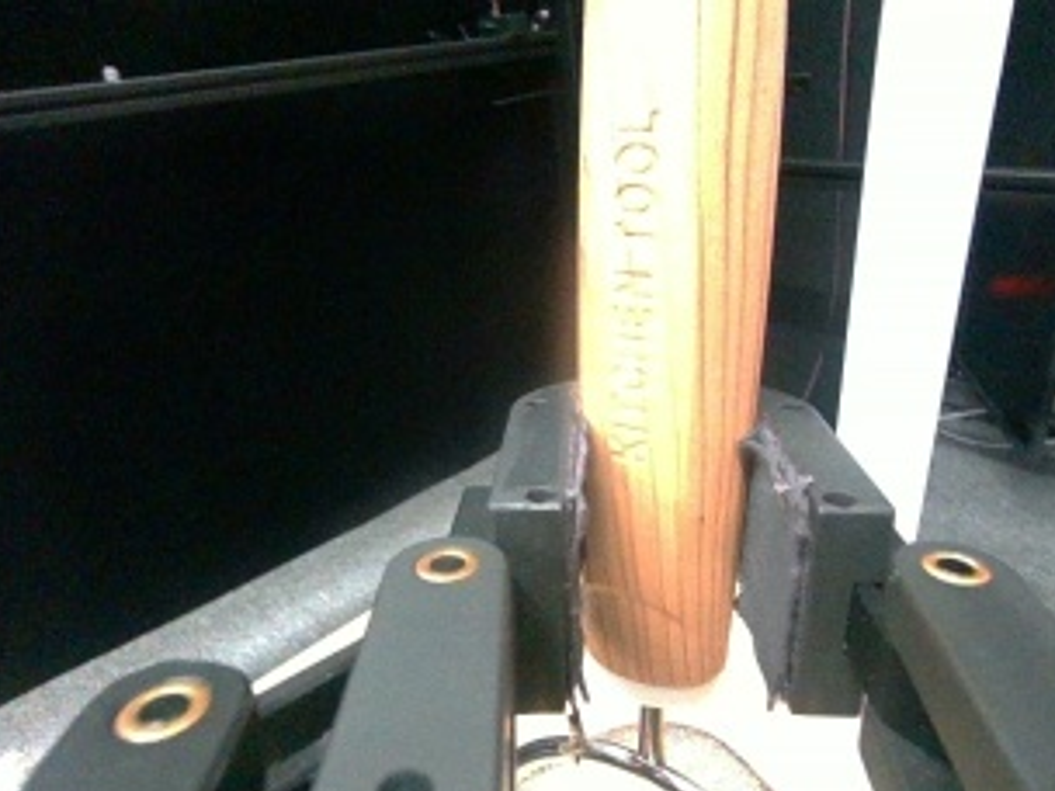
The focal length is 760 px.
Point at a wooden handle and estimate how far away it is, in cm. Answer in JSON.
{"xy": [681, 57], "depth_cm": 8.3}
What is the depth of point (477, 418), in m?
1.65
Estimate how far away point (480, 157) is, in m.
1.40
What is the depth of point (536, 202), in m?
1.53
